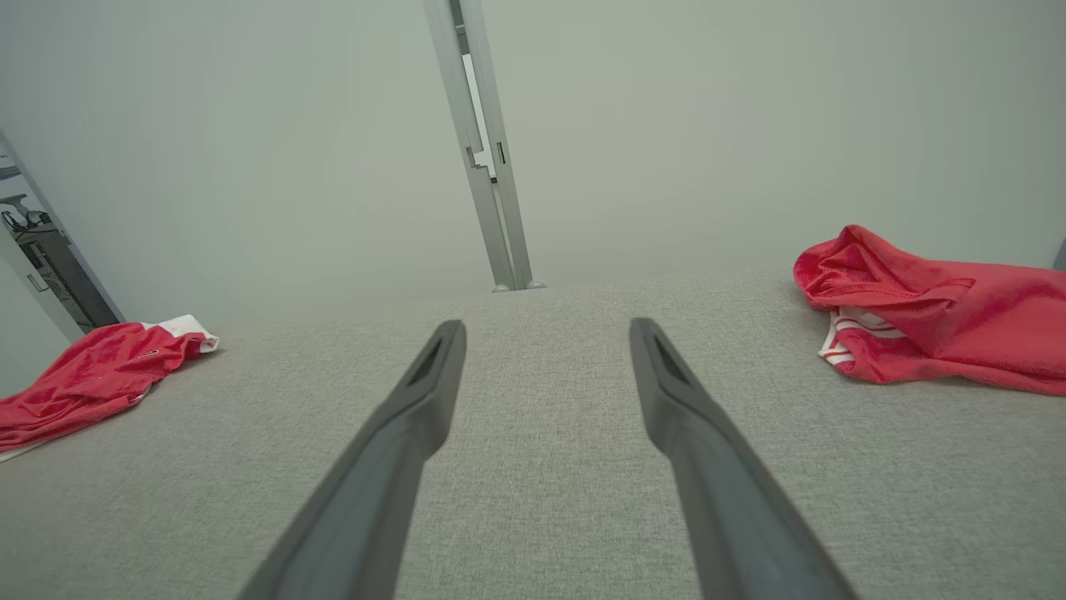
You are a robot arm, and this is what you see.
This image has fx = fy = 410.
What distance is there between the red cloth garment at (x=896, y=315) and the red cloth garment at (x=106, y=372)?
Best guess: 69.6 cm.

